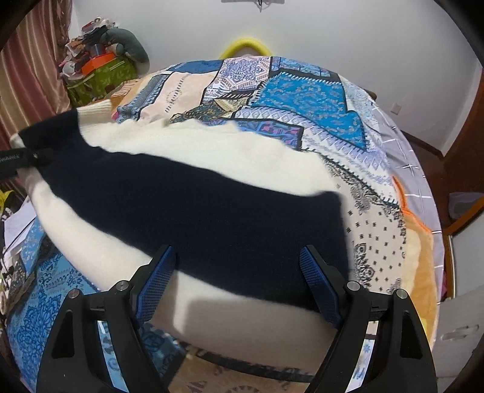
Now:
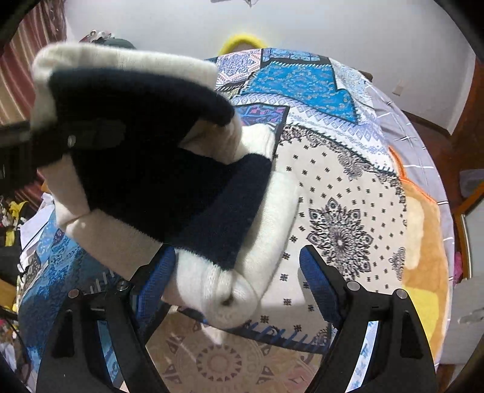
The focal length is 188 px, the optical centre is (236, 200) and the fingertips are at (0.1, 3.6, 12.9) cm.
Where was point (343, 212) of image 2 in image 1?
[350, 247]
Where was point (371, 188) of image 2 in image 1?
[377, 221]
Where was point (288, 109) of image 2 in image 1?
[302, 131]
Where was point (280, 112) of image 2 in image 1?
[294, 132]
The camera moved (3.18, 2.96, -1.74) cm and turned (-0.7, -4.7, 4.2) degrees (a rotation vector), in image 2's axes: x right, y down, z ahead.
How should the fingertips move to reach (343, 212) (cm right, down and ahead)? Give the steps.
In image 1: (350, 247)
Lens distortion: too large to triangulate
Estimated depth ≈ 20.0 cm
Right of the camera ≈ 12.9 cm
Down from the camera ≈ 1.5 cm
From the fingertips = (right, down, depth) − fingertips = (12.9, 1.5, 20.0) − (0.1, 3.6, 12.9) = (12.8, -2.1, 7.1) cm
Between the fingers? no
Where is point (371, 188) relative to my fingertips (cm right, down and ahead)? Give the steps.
In image 1: (377, 221)
Lens distortion: too large to triangulate
Estimated depth ≈ 21.2 cm
Right of the camera ≈ 18.8 cm
Down from the camera ≈ -1.8 cm
From the fingertips = (right, down, depth) − fingertips = (18.8, -1.8, 21.2) − (0.1, 3.6, 12.9) = (18.7, -5.4, 8.3) cm
Between the fingers? no
